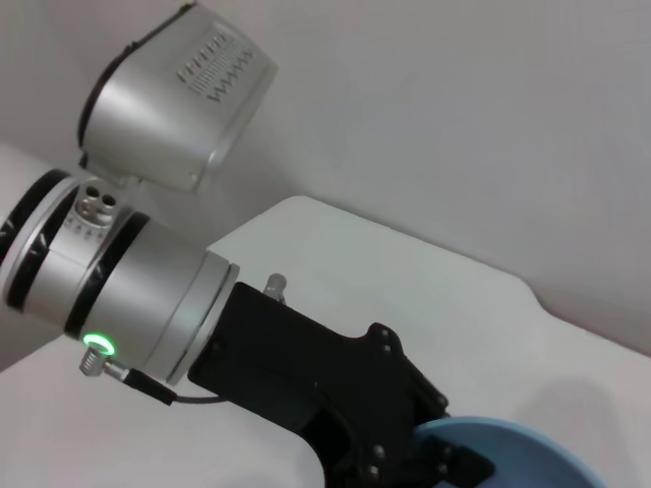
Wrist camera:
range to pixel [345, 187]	0.69 m
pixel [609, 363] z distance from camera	0.42 m
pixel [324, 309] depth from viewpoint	0.58 m
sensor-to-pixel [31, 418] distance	0.58 m
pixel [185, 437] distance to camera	0.49 m
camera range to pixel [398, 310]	0.54 m
